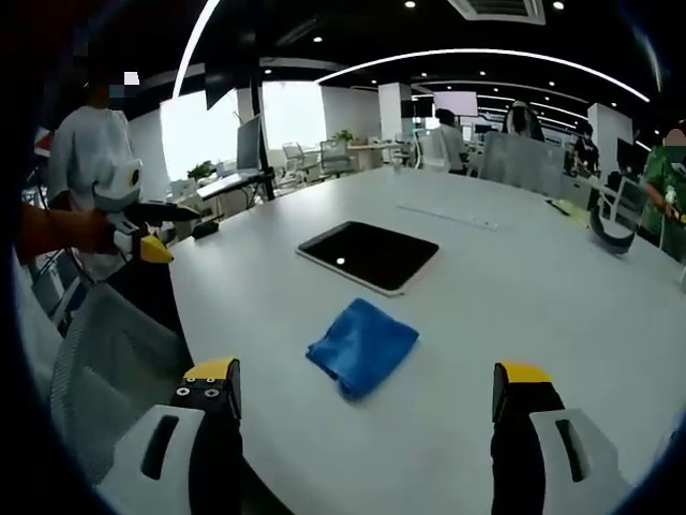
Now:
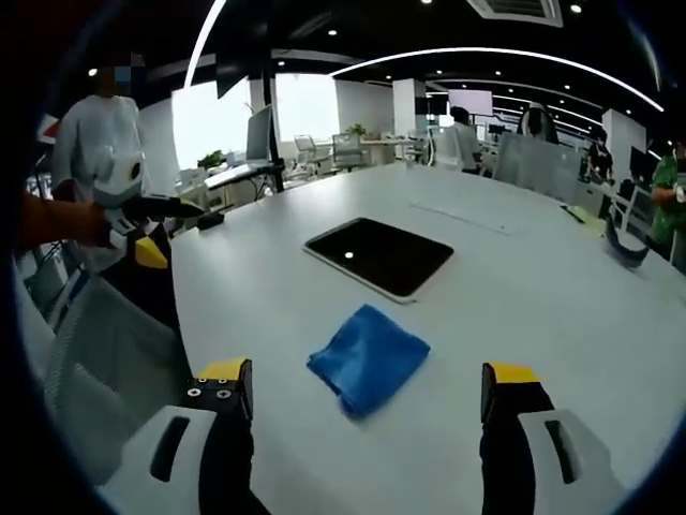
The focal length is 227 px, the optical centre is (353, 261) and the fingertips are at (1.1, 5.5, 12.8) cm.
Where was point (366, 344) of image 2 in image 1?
[360, 334]
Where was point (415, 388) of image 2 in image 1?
[407, 372]
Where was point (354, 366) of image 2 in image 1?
[349, 353]
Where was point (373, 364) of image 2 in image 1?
[367, 351]
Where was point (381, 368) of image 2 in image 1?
[374, 354]
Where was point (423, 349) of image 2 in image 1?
[413, 335]
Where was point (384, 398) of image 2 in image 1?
[378, 381]
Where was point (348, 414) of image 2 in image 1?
[345, 396]
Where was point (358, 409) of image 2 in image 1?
[355, 390]
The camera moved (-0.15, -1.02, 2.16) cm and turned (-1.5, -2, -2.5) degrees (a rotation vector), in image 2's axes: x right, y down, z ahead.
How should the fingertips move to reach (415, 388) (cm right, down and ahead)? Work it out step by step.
Same point in image 1: (407, 372)
Lens distortion: too large to triangulate
Depth by eye ≈ 17.9 cm
Right of the camera ≈ 5.7 cm
Down from the camera ≈ 11.7 cm
Offset = (right, down, depth) - fingertips = (5.7, 11.7, 17.9) - (1.1, 5.5, 12.8) = (4.6, 6.2, 5.1) cm
Between the fingers? no
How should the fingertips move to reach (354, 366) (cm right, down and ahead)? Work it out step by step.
Same point in image 1: (349, 353)
Lens distortion: too large to triangulate
Depth by eye ≈ 18.9 cm
Right of the camera ≈ 0.1 cm
Down from the camera ≈ 9.4 cm
Offset = (right, down, depth) - fingertips = (0.1, 9.4, 18.9) - (1.1, 5.5, 12.8) = (-1.0, 3.9, 6.1) cm
Between the fingers? no
